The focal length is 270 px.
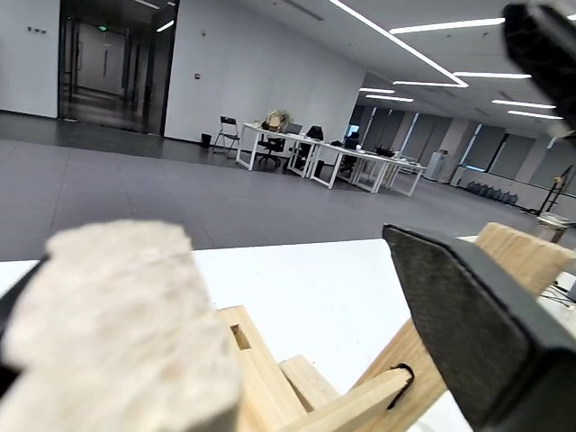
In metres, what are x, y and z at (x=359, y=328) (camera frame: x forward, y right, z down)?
(0.419, 0.120, 0.161)

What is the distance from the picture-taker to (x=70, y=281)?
0.061 m

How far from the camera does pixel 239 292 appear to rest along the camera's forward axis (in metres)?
0.417

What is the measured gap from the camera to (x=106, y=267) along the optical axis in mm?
66

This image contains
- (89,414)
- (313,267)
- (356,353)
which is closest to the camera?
(89,414)

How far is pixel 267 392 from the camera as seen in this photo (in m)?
0.229

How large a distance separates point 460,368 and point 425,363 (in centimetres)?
12.9

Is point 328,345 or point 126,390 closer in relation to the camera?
point 126,390

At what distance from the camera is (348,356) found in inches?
14.24

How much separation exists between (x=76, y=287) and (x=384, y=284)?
57.4 cm

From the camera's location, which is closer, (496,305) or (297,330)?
(496,305)

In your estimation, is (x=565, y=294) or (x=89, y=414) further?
(x=565, y=294)

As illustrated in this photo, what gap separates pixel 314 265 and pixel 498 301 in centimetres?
49.7

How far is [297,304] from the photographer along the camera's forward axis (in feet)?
1.406

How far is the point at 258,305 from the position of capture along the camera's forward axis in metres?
0.404

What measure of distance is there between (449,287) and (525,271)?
0.099 metres

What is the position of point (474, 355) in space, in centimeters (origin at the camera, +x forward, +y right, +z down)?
(6.5, 4.6, 3.1)

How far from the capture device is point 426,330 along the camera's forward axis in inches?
3.20

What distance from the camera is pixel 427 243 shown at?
7.8cm

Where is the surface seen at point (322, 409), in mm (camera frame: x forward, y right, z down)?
(163, 25, 111)

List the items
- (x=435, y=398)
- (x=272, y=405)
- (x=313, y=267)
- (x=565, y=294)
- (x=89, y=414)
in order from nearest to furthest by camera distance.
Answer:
(x=89, y=414) → (x=435, y=398) → (x=272, y=405) → (x=313, y=267) → (x=565, y=294)

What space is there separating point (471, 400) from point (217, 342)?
6.4cm
